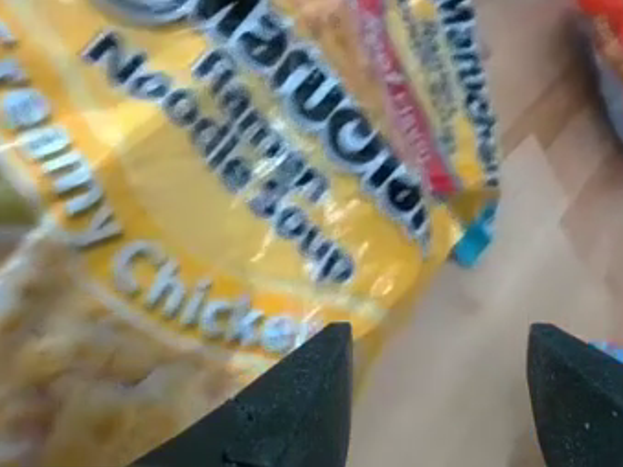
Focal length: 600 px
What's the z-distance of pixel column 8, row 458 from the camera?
Around 3.9 in.
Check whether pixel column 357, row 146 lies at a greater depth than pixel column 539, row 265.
Nope.
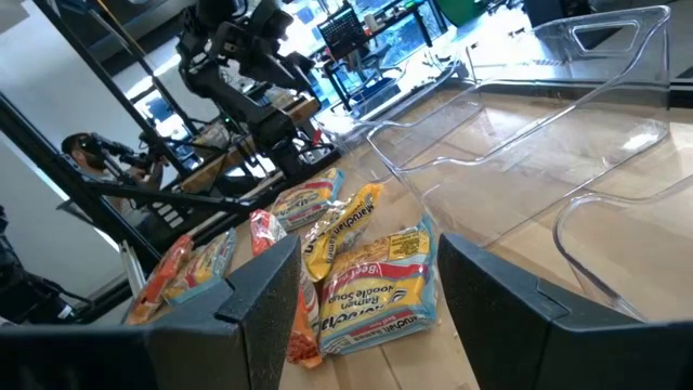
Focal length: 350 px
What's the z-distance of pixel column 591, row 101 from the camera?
Around 12.2 in.
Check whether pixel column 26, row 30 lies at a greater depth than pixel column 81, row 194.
Yep.
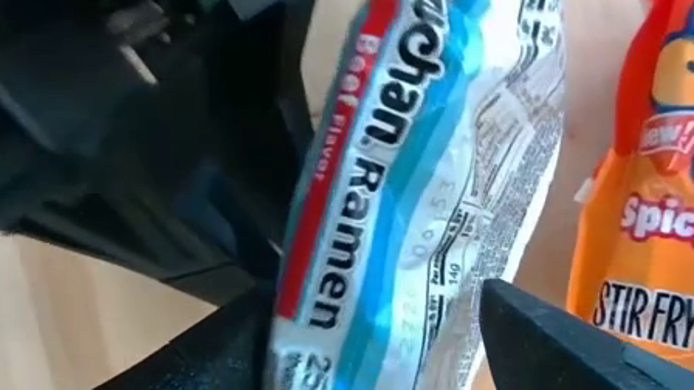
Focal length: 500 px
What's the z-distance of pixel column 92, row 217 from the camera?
Around 4.1 in.
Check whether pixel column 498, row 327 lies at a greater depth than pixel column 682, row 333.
Nope.
